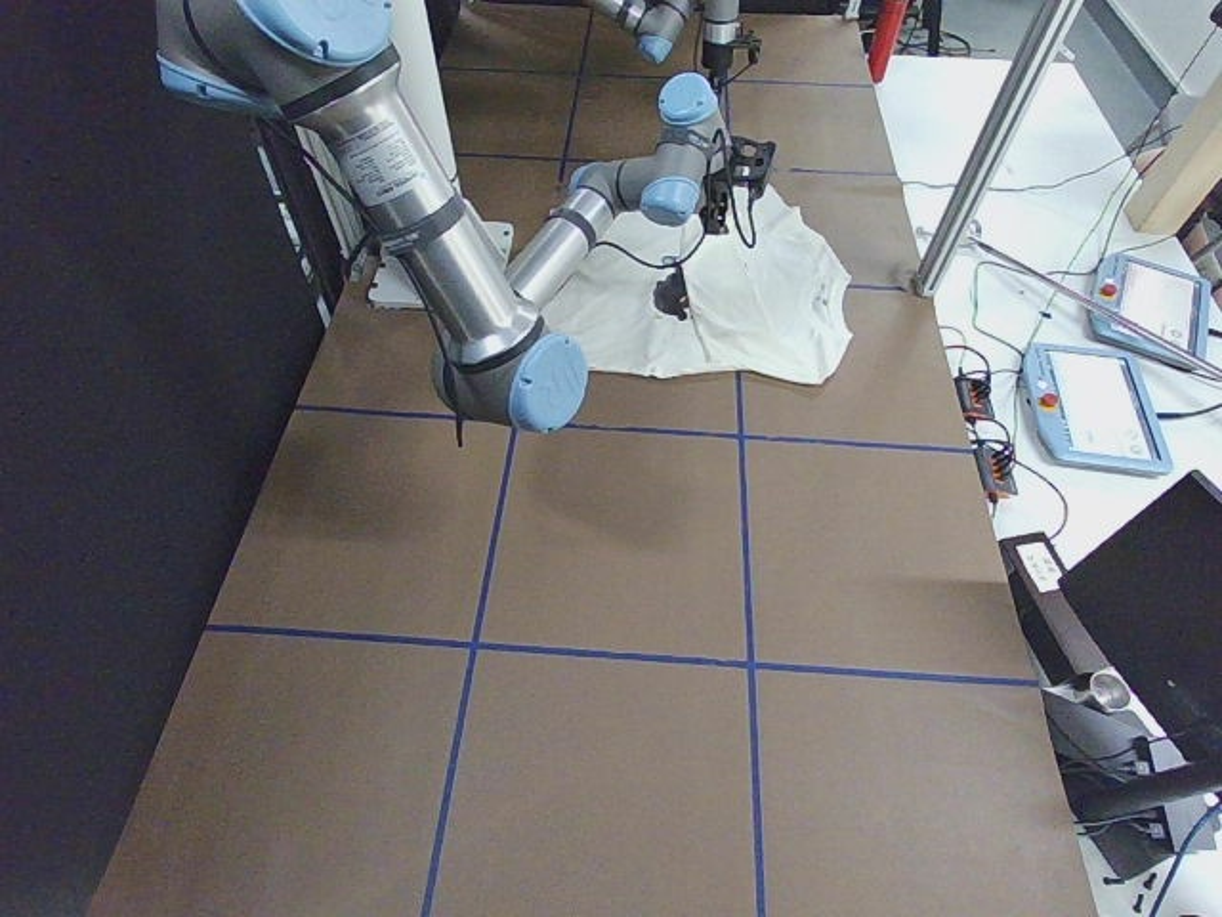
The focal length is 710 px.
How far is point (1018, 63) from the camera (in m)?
1.077
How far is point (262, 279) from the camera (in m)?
1.195
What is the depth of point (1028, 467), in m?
1.321
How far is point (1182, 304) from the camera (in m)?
1.577
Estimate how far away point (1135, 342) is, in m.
1.458
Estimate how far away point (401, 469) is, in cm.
119.8
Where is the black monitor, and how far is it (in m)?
(1148, 597), 0.875 m
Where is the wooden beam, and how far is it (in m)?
(1186, 169), 1.584 m
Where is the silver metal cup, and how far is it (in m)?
(1104, 690), 1.066 m
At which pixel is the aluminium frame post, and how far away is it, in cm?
(1039, 60), 104.3 cm
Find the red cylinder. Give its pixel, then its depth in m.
(881, 50), 2.034 m
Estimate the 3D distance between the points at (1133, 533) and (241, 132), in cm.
137.7
